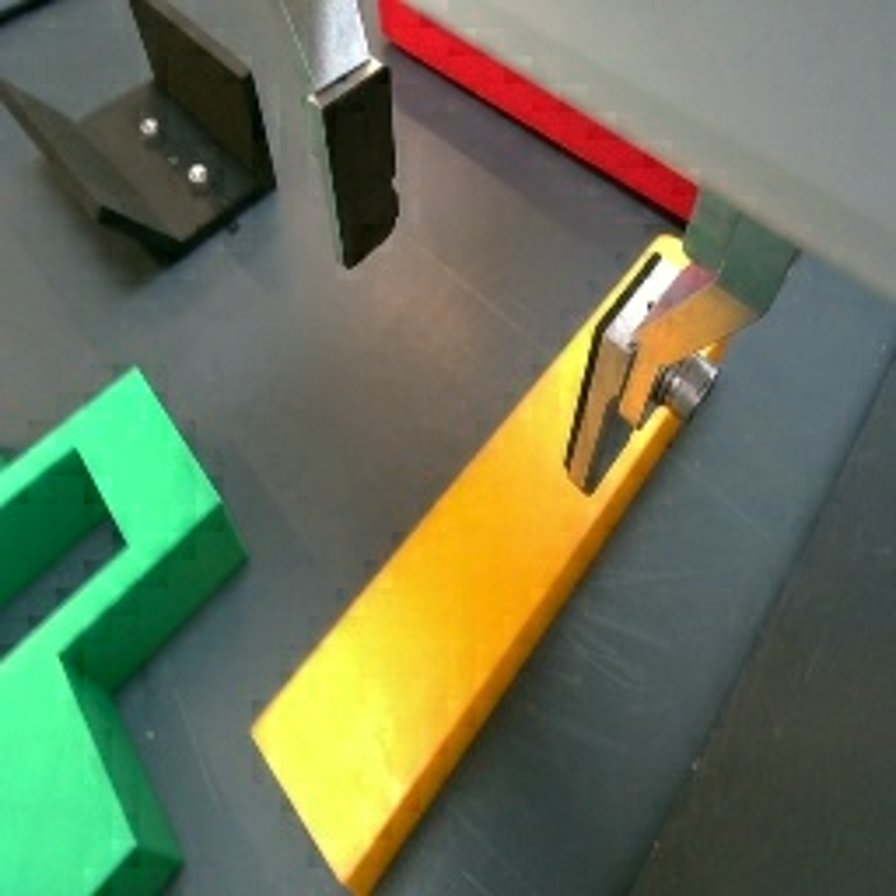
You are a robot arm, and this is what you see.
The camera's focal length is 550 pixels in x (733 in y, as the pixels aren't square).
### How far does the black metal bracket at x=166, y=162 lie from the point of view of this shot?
29.9 centimetres.

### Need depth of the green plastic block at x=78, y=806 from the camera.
13.6 centimetres.

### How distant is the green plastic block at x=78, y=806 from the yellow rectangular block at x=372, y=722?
7.5 centimetres.

